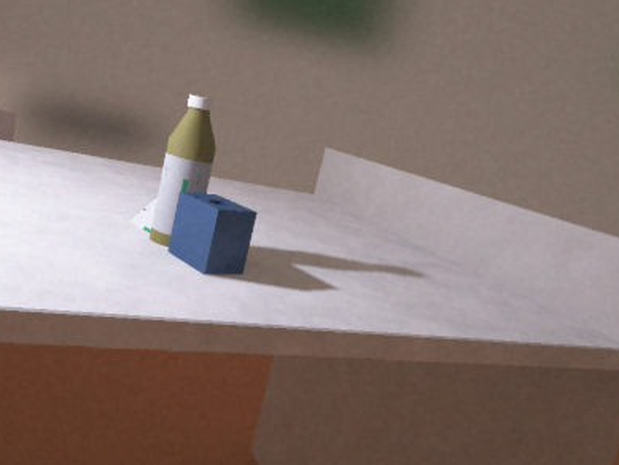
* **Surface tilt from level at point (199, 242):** 90 deg
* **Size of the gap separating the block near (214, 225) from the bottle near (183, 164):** 1 cm
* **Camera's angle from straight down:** 79 deg
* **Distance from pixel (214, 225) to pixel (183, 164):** 11 cm
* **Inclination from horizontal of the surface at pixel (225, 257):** 90 deg
